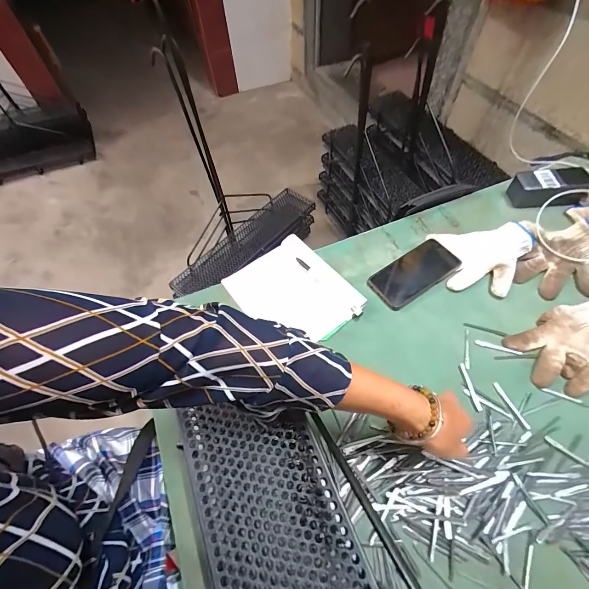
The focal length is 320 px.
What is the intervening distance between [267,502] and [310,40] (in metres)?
2.196

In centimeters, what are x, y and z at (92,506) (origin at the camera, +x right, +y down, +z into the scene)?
(-24.1, 25.2, 38.0)

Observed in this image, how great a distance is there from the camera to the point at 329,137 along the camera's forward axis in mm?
1283

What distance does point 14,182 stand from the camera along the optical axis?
182.3 cm

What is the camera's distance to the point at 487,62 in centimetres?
95.4

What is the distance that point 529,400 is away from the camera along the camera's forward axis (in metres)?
0.449

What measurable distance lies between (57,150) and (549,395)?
252.7 cm

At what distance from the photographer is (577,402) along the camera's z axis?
44.5 centimetres

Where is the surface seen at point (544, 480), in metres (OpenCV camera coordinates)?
(0.311, 0.232, 0.395)

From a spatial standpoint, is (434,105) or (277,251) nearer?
(277,251)

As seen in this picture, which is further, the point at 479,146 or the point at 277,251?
the point at 479,146

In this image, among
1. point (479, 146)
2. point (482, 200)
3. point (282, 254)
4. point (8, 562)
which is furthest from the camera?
point (479, 146)

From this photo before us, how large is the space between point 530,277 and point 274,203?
95.6 centimetres

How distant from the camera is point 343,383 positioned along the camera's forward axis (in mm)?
297

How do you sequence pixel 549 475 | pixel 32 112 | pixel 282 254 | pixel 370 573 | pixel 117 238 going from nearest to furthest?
pixel 370 573 → pixel 549 475 → pixel 282 254 → pixel 117 238 → pixel 32 112

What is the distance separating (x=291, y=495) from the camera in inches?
13.40

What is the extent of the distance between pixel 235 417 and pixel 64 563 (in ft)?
0.609

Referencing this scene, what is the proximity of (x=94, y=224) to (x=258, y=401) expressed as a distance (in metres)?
1.743

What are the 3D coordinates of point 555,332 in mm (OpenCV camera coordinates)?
(410, 60, 496)

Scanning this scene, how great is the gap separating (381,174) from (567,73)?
49.8 cm

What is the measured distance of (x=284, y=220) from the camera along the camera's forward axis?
49.54 inches

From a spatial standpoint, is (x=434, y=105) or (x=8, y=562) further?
(x=434, y=105)

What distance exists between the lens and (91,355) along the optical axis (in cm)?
18.9
